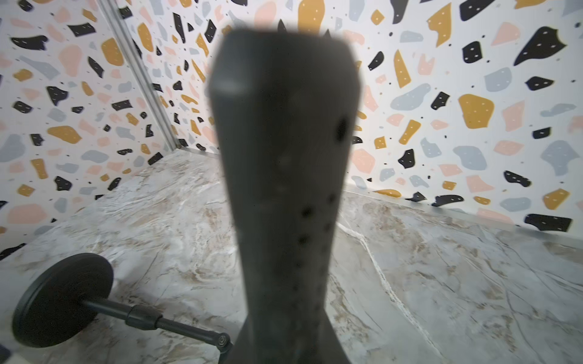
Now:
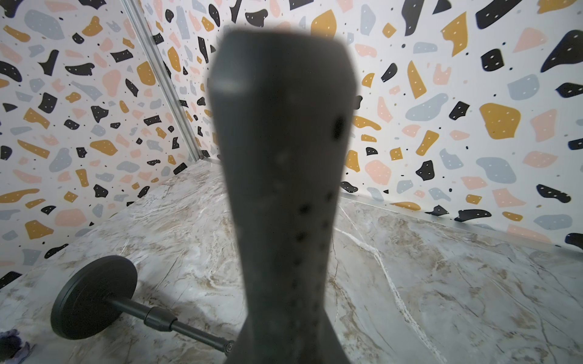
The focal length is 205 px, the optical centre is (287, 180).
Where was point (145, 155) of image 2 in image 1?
[114, 143]
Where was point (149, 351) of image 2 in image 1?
[131, 352]
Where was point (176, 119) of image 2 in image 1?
[149, 104]
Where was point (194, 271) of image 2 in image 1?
[177, 265]
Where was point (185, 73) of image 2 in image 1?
[158, 53]
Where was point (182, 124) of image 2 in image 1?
[156, 110]
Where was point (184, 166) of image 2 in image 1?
[160, 155]
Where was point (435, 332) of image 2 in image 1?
[418, 309]
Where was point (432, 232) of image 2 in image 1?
[413, 217]
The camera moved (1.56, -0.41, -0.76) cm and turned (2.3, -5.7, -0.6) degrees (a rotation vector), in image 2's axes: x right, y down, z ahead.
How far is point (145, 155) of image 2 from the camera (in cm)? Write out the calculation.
In image 1: (114, 143)
Lens distortion: small
With the camera's turn undone = (114, 143) rotated by (-2.3, 5.7, 0.6) degrees = (148, 152)
Disparity in x = 148 - 145 = 3 px, too small to triangulate
Depth ~ 70.9 cm
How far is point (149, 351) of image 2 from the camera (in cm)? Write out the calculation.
In image 1: (131, 352)
Lens distortion: small, but non-square pixels can throw off triangulation
Depth ~ 31.3 cm
